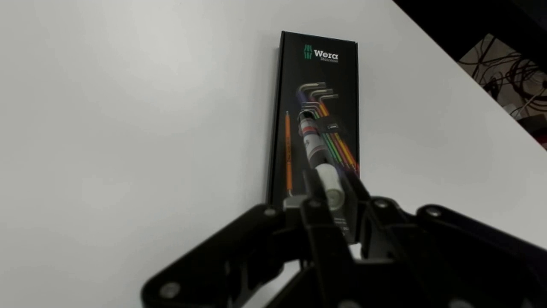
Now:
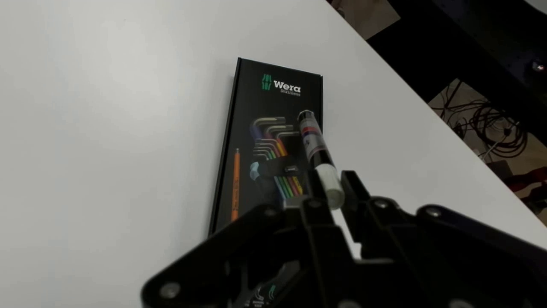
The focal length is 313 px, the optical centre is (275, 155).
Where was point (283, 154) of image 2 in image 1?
[325, 114]
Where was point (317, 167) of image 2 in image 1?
on the gripper
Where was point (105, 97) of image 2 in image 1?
[173, 73]
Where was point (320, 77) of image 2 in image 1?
[355, 43]
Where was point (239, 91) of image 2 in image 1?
[285, 61]
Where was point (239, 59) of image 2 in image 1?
[283, 32]
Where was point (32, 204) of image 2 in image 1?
[132, 161]
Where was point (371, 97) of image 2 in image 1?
[402, 59]
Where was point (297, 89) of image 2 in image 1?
[335, 56]
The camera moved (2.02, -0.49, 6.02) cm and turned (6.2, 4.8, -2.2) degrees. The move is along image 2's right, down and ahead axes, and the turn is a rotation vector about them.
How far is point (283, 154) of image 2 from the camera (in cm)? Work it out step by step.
In image 1: (325, 114)
Lens distortion: small
Without the rotation = (325, 114) rotated by (-6.2, -4.8, 2.2) degrees = (299, 150)
Parallax in x = 299 - 283 = 16 px
Pixels from centre = 299 - 275 = 24 px
Depth = (focal length * move right - pixels from centre * move ahead) / parallax = (313 * 2.02 - 24 * 6.02) / 16 = (632.26 - 144.48) / 16 = 487.78 / 16 = 30.5 cm
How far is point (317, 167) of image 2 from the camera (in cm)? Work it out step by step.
In image 1: it moves with the camera, so can't triangulate
Estimated depth ≈ 18.4 cm
